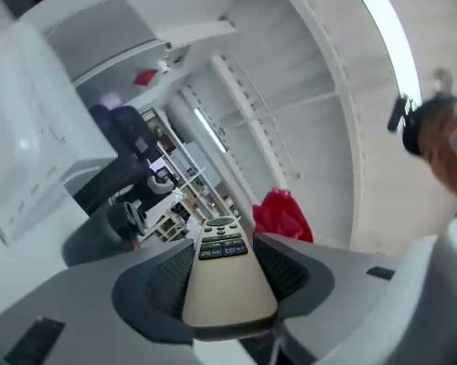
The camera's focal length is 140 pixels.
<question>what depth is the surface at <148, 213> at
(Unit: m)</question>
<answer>1.444 m</answer>
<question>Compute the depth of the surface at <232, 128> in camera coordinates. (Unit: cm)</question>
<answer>297.5 cm</answer>
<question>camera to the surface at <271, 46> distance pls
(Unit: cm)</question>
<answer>115.8 cm</answer>
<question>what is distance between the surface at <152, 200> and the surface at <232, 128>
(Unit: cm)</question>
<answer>231.2 cm</answer>
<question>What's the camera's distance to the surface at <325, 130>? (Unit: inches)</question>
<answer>62.4 in</answer>
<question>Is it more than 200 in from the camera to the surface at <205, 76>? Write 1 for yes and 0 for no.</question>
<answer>0</answer>
